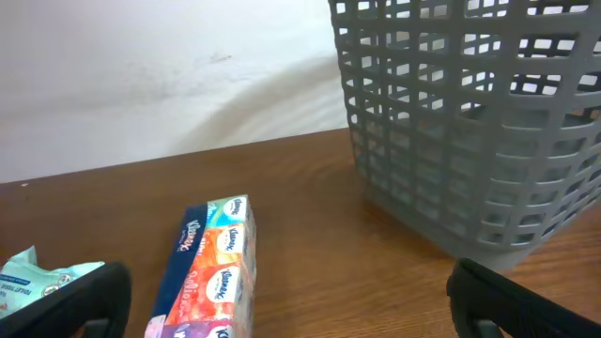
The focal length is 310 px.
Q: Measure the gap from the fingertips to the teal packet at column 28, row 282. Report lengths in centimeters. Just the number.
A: 31.8
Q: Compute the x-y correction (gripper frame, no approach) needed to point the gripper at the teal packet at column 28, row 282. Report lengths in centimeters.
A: left by 25.0, down by 14.3
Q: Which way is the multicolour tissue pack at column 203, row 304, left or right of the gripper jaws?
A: left
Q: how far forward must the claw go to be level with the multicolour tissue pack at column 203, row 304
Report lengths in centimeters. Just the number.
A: 9.1
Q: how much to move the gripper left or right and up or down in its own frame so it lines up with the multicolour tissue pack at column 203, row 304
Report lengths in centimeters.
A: left by 7.3, down by 12.1
